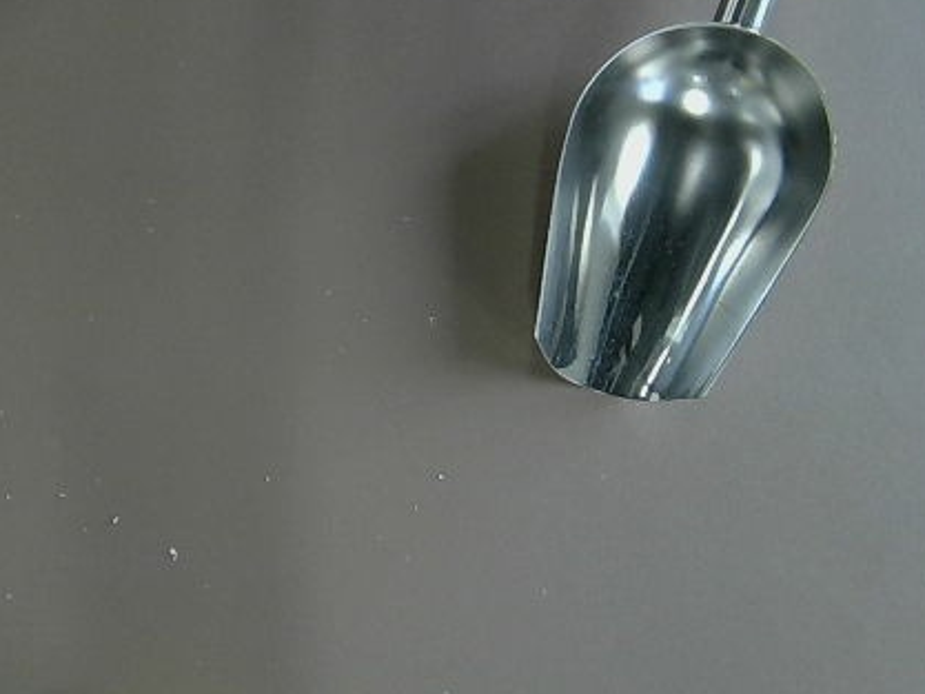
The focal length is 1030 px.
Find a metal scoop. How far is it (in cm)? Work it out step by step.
Location: (695, 162)
Edge pixels: (637, 39), (830, 153)
Apparent size = sqrt((830 - 637)**2 + (153 - 39)**2) = 224 px
True size ~ 8.2 cm
Depth = focal length * true size / apparent size = 1030 * 8.2 / 224 = 37.7 cm
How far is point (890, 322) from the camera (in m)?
0.413
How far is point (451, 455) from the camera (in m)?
0.416
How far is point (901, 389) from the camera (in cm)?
41.1
